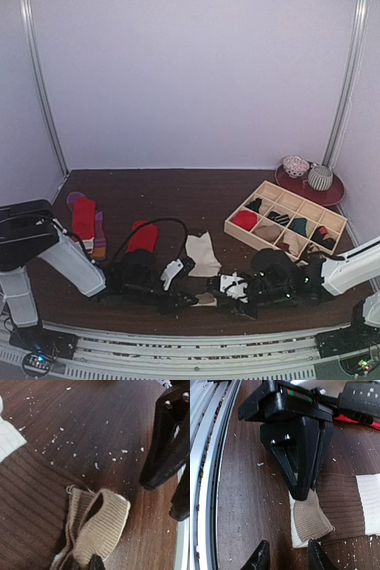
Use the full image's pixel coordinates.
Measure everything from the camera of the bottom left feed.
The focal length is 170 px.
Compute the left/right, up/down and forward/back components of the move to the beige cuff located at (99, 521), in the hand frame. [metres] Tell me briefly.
Travel 0.01 m right, 0.02 m up and 0.01 m forward.
